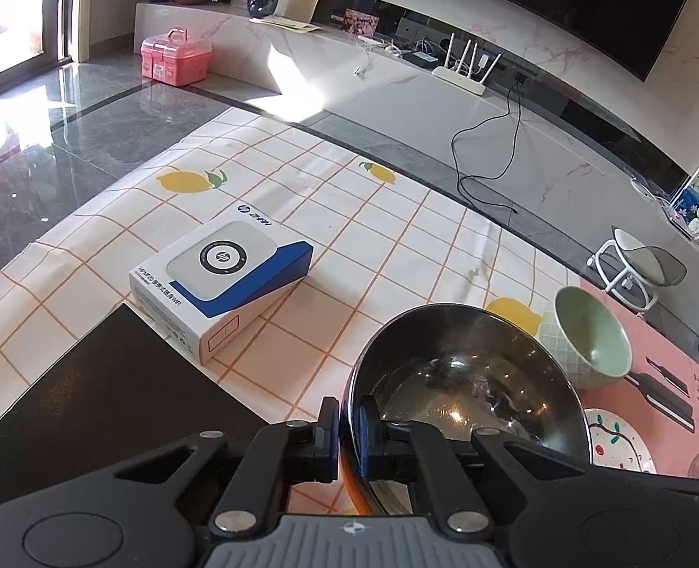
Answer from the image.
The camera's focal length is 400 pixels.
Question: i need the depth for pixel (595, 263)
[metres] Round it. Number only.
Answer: 1.18

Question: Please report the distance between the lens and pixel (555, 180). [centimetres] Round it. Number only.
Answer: 123

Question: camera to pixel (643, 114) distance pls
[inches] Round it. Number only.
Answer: 44

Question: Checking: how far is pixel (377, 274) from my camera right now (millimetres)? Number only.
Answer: 332

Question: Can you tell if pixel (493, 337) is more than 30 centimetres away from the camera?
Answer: no

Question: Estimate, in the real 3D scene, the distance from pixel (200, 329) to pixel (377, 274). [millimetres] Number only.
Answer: 162

